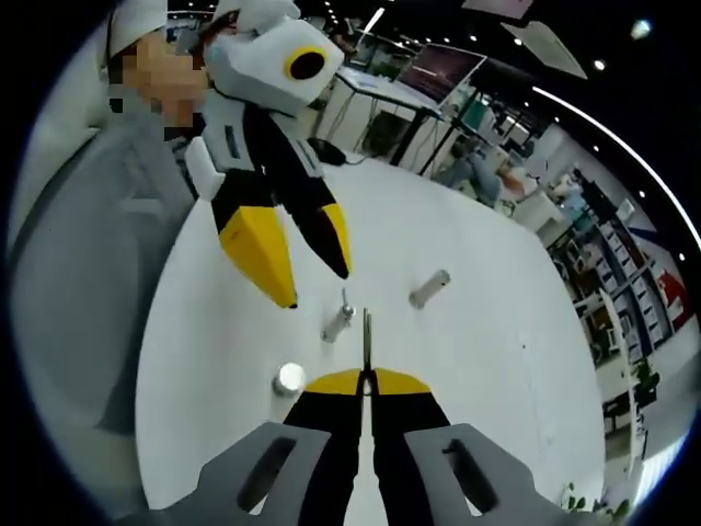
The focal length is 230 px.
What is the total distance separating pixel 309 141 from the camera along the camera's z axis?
42.1cm

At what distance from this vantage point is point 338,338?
0.790 feet

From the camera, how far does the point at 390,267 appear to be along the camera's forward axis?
0.334 m

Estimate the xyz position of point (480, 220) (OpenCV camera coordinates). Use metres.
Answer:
(0.338, -0.135, 0.596)

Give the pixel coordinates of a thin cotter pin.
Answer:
(366, 334)

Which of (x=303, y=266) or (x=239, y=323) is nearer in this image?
(x=239, y=323)

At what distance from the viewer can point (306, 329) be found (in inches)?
9.15

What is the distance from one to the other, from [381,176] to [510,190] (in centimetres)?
203.7

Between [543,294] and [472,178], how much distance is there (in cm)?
182.2

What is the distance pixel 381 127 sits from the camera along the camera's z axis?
1932mm

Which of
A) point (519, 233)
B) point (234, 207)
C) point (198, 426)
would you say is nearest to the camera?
point (234, 207)

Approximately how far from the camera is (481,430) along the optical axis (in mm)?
225

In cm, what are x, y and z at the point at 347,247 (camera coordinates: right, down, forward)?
(-0.9, -1.3, 14.6)

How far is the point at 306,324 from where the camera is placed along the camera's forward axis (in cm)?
23.5

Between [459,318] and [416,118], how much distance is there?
27.97 inches

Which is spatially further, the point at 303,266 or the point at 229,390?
the point at 303,266

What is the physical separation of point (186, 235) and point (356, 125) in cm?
188.6

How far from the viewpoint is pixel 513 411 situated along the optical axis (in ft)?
0.850
